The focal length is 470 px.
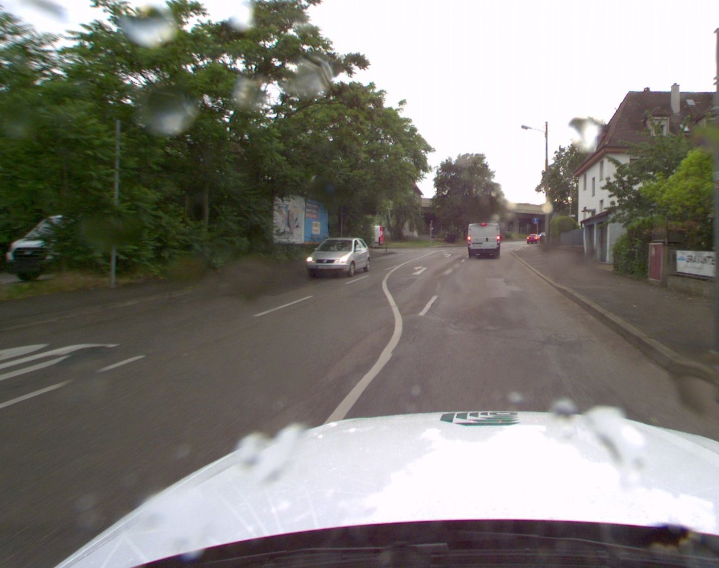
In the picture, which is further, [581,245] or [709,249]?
[581,245]

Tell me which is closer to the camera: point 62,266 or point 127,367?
point 127,367

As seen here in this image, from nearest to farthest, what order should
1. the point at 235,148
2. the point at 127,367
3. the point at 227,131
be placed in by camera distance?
the point at 127,367 → the point at 227,131 → the point at 235,148

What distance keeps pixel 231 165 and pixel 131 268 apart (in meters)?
4.92

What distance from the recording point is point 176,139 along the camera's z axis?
53.7 ft

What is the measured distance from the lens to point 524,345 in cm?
622

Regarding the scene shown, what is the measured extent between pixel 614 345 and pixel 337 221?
101ft

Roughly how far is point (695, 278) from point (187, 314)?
1117 centimetres

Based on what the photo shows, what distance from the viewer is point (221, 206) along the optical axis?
730 inches

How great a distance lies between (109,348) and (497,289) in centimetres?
874

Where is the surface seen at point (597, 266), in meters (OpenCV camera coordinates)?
(10.42, -0.64, 19.00)

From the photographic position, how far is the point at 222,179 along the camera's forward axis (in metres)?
17.4

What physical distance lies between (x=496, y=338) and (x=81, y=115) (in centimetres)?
1076

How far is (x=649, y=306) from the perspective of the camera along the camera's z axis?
7.78 metres

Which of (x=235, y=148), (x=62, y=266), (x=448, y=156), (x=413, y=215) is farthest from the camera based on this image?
(x=448, y=156)

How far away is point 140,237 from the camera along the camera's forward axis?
15208mm

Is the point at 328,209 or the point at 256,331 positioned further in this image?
the point at 328,209

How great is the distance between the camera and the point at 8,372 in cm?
656

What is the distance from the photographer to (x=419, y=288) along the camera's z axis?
44.9 ft

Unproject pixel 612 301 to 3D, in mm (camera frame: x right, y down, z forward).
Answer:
(5125, 395, 8793)

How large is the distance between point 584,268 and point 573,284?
6.59 m

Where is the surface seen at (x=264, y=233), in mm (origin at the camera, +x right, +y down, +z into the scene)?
(-3969, -2281, 22689)

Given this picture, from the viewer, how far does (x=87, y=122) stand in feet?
41.2
